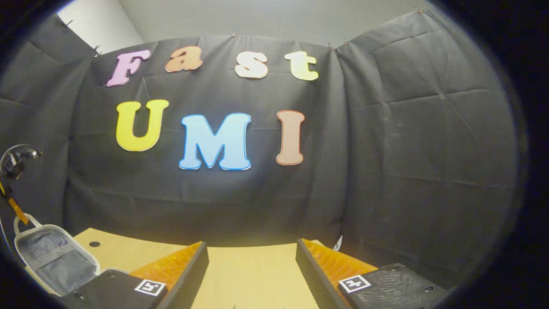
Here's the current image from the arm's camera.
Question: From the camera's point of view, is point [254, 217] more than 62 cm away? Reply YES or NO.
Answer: YES

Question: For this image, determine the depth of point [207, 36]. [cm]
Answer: 83.6 cm

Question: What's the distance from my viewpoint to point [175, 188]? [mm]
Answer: 734 mm

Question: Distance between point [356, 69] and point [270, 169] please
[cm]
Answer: 87.2 cm

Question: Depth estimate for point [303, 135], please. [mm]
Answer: 906 mm

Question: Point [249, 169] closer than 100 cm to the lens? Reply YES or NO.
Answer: YES

